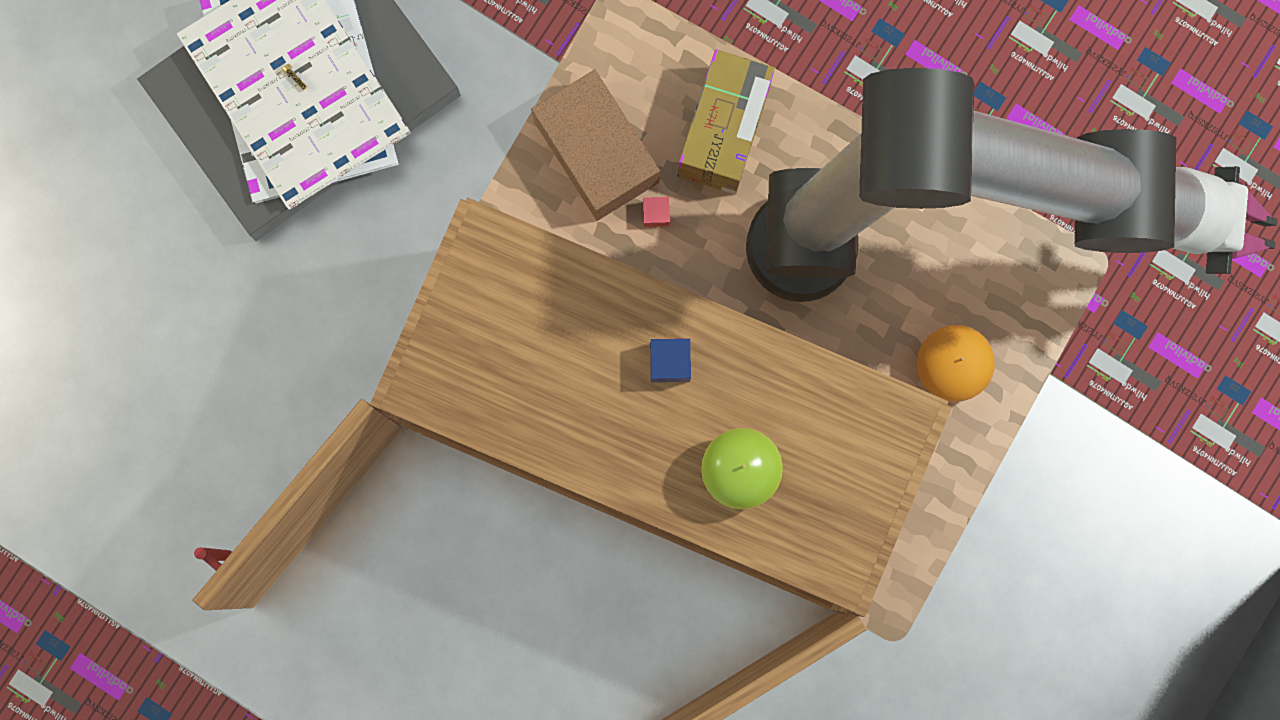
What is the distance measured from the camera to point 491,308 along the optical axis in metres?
1.945

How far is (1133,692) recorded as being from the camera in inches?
85.17

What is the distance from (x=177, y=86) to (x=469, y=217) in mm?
409

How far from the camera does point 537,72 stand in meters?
2.226

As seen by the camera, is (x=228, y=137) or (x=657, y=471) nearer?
(x=657, y=471)

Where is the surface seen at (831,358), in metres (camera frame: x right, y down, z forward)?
(0.168, -0.001, 1.941)

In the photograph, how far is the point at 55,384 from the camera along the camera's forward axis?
219.2 cm

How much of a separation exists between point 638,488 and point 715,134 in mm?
399

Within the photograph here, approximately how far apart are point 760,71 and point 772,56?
0.717 metres

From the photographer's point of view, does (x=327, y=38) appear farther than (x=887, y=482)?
Yes

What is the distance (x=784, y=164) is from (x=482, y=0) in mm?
780

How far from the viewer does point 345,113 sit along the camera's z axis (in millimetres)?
2158

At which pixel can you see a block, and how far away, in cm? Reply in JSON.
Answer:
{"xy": [656, 211], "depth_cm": 218.5}

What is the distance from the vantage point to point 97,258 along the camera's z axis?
220.5 centimetres

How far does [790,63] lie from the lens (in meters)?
2.853

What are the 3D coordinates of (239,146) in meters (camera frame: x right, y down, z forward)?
(-0.392, -0.209, 2.167)

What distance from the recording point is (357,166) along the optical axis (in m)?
2.165

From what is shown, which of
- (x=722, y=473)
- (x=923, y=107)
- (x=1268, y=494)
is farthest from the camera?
(x=1268, y=494)
